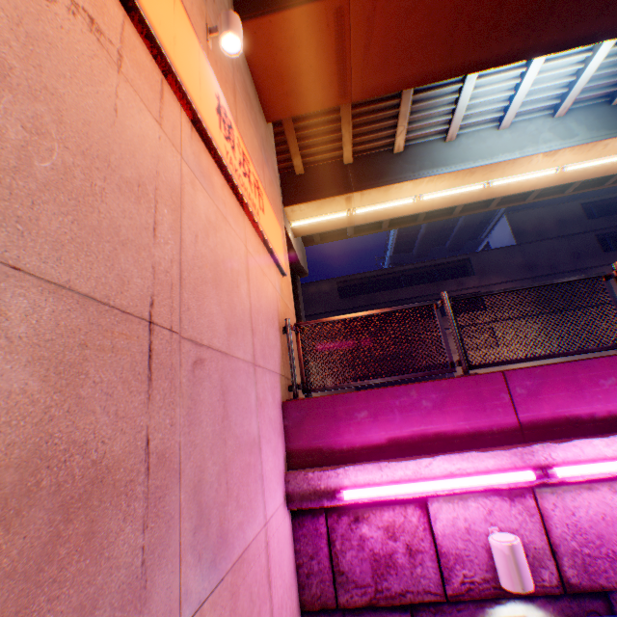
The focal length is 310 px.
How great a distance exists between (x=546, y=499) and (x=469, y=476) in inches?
34.8

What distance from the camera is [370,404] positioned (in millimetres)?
4117

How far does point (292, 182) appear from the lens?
36.6 feet

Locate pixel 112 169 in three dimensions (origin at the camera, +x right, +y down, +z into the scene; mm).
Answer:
(-1030, -731, 1619)

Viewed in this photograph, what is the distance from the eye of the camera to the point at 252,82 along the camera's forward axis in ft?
21.5

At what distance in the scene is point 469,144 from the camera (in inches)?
412

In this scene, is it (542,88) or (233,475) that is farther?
(542,88)

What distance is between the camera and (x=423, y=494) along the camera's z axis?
11.6 feet

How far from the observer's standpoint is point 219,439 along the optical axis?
7.52ft

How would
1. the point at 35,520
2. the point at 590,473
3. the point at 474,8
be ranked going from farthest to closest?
the point at 474,8 → the point at 590,473 → the point at 35,520

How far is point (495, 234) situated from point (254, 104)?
28.7 meters

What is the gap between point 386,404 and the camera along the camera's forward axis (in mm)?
4086

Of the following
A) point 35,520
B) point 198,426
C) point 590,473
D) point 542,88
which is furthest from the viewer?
point 542,88

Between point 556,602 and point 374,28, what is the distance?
9131 mm

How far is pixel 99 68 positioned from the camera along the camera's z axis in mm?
1658

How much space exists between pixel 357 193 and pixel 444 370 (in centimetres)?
779

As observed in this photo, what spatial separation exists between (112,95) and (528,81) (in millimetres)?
11627

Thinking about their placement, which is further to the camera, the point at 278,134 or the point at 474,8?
the point at 278,134

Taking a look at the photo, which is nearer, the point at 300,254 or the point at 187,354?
the point at 187,354

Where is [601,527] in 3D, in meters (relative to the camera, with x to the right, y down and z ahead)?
(3.17, 2.37, 3.34)

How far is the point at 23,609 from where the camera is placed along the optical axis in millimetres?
899

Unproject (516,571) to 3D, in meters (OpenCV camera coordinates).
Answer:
(2.03, 2.57, 3.02)

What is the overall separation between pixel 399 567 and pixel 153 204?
14.4 ft
